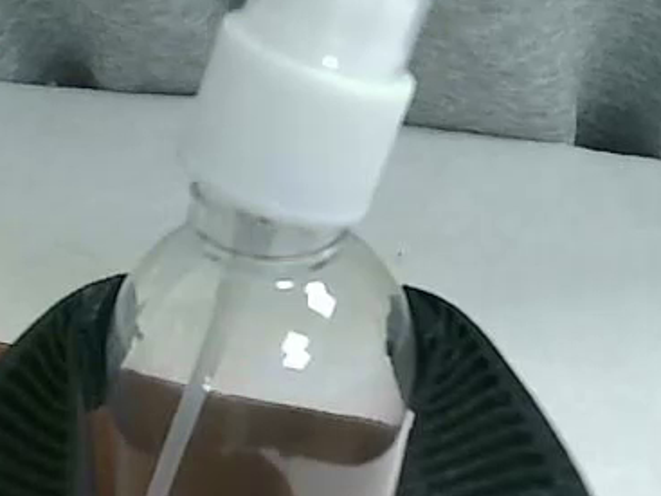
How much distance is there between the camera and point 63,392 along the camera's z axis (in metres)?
0.11

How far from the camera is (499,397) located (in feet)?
0.35

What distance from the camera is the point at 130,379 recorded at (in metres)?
0.11

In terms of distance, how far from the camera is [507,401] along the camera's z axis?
0.10m

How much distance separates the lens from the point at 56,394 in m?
0.11

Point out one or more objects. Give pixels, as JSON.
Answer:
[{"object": "bottle", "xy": [278, 275]}]

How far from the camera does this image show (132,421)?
0.11m

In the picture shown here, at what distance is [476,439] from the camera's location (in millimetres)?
100
